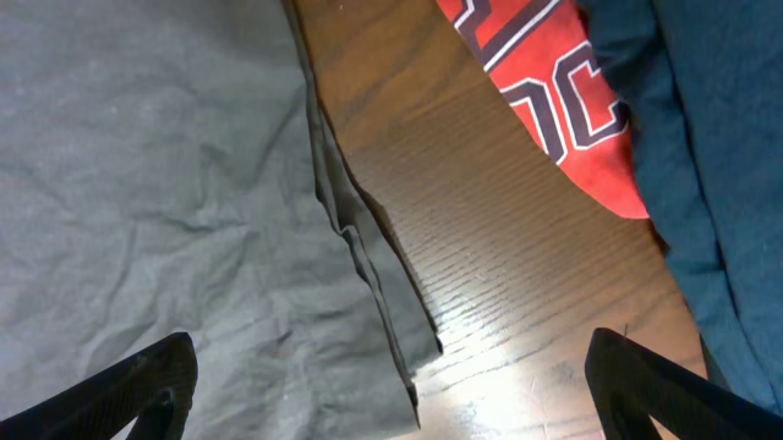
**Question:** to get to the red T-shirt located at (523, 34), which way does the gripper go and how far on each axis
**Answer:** 0.060 m to the right; 0.073 m up; 0.125 m forward.

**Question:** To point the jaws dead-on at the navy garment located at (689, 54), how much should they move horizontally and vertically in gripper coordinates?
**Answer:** 0.119 m to the right; 0.066 m up.

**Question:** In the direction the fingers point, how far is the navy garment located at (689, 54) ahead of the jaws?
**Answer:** Roughly 0.098 m.

